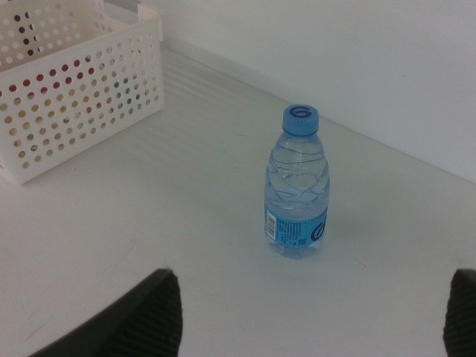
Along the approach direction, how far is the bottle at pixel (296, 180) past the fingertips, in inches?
11.2in
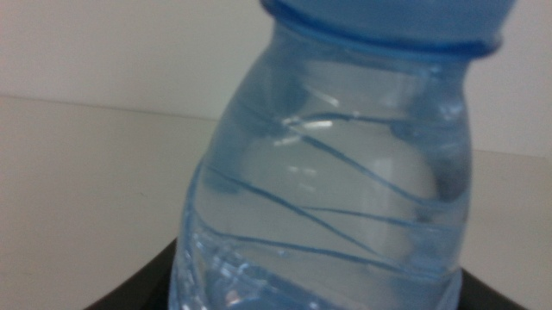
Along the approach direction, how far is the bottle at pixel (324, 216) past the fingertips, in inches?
4.3in
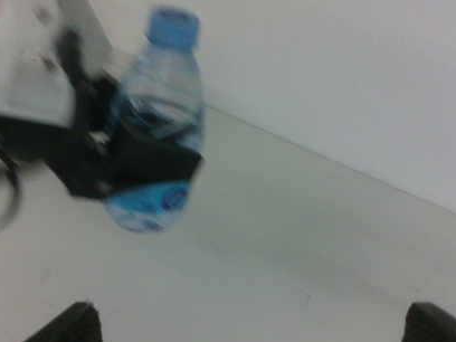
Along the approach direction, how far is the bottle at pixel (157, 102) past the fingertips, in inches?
8.6in
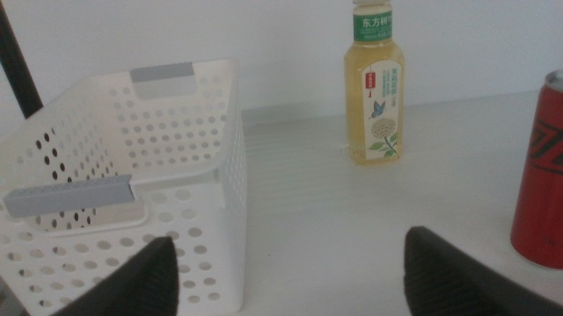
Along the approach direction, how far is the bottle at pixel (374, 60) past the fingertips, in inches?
13.2in
